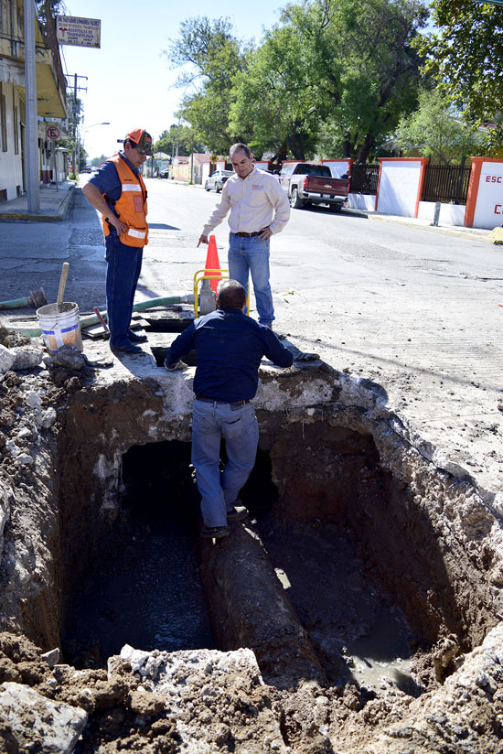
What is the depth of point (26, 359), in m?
5.023
